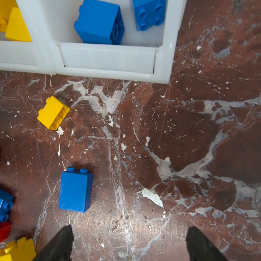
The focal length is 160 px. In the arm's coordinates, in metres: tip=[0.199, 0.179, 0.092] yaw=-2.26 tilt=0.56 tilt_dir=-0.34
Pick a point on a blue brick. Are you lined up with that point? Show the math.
Blue brick: pixel (75, 190)
Where the gripper would land: (142, 194)
Gap right in the image ~ -0.071 m
Gap up in the image ~ 0.006 m
Image right, in the arm's axes = (cos(yaw), sin(yaw)) = (cos(-2.26), sin(-2.26)) = (-0.636, -0.772)
Image up, in the arm's axes = (-sin(yaw), cos(yaw)) = (0.772, -0.636)
Move = gap right * image right + gap up * image up = -0.071 * (-0.636, -0.772) + 0.006 * (0.772, -0.636) = (0.050, 0.051) m
Goal = tip + move = (0.199, 0.179) + (0.050, 0.051) = (0.249, 0.230) m
Length of the move = sqrt(0.050**2 + 0.051**2) = 0.071 m
Lined up (within 0.02 m)? 0.071 >= 0.02, so no
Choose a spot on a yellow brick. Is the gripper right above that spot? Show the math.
Yellow brick: pixel (53, 113)
Where the gripper would land: (142, 194)
Gap right in the image ~ -0.100 m
Gap up in the image ~ 0.088 m
Image right, in the arm's axes = (cos(yaw), sin(yaw)) = (cos(-2.26), sin(-2.26)) = (-0.636, -0.772)
Image up, in the arm's axes = (-sin(yaw), cos(yaw)) = (0.772, -0.636)
Move = gap right * image right + gap up * image up = -0.100 * (-0.636, -0.772) + 0.088 * (0.772, -0.636) = (0.132, 0.021) m
Goal = tip + move = (0.199, 0.179) + (0.132, 0.021) = (0.331, 0.200) m
Length of the move = sqrt(0.132**2 + 0.021**2) = 0.134 m
Lined up (within 0.02 m)? 0.134 >= 0.02, so no
